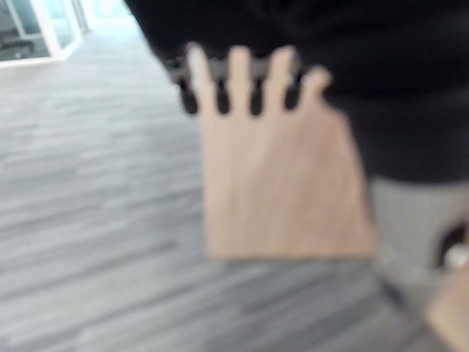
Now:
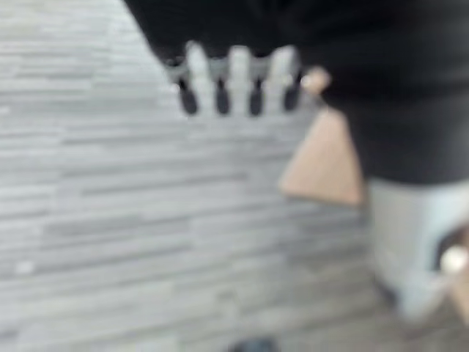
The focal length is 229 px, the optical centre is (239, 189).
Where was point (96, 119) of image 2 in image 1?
out of view
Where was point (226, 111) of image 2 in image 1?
on the gripper
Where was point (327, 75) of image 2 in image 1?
on the gripper
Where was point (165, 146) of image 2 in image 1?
[71, 224]
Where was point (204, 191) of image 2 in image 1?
[113, 280]
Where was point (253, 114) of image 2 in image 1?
on the gripper
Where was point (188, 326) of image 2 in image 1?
out of view
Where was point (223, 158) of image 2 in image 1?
[147, 226]
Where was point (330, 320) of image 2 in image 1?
out of view
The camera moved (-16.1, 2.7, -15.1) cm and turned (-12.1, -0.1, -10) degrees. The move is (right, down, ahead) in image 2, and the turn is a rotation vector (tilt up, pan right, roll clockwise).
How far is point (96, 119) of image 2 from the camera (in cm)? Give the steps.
In image 1: out of view, so can't triangulate
Estimated depth ≈ 69.3 cm
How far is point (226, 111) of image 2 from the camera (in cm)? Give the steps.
In image 1: it moves with the camera, so can't triangulate
Estimated depth ≈ 14.4 cm
